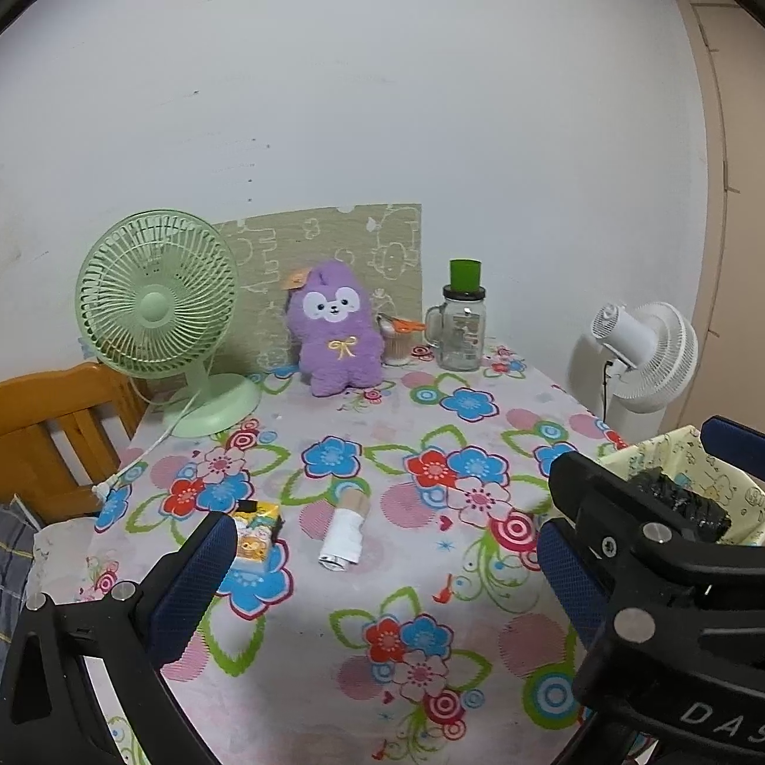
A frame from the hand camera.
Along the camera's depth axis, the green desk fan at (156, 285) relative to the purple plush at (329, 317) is closer.
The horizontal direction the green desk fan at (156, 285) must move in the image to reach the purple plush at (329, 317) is right.
